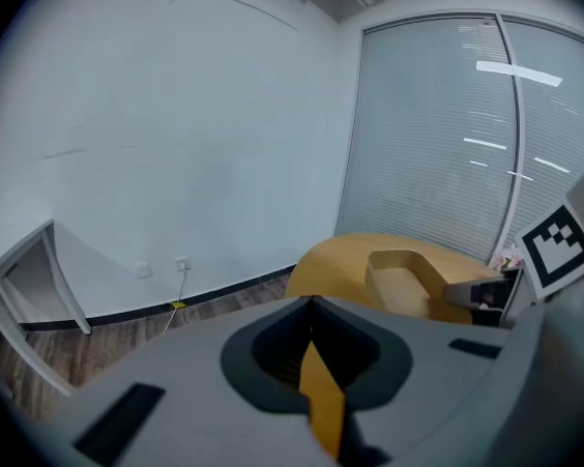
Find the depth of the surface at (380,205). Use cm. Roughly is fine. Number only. 90
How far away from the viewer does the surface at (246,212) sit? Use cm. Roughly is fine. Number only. 99
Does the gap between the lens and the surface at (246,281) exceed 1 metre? Yes.
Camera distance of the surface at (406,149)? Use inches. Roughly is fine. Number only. 28
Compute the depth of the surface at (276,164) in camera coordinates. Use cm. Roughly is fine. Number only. 96
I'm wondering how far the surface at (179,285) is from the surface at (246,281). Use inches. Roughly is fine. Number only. 21
